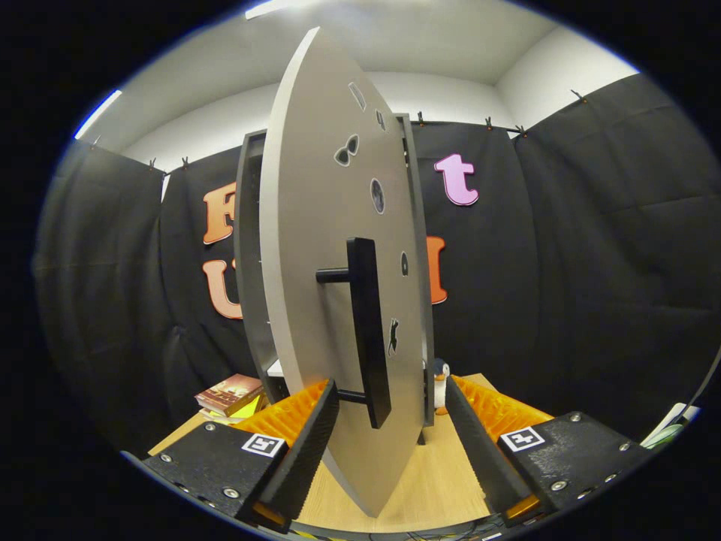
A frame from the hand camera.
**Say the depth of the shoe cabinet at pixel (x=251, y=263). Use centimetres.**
50.1 cm, roughly.

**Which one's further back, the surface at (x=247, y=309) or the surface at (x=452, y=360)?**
the surface at (x=452, y=360)

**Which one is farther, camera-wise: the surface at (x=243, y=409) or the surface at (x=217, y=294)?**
The surface at (x=217, y=294) is farther.

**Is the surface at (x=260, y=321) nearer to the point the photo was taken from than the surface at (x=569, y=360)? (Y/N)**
Y.

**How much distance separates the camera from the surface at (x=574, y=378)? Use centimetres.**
Maybe 67.0 cm.

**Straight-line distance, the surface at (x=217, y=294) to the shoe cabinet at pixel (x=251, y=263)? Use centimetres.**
67.8 cm

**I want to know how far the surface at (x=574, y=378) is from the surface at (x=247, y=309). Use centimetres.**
Close to 126.3 cm.

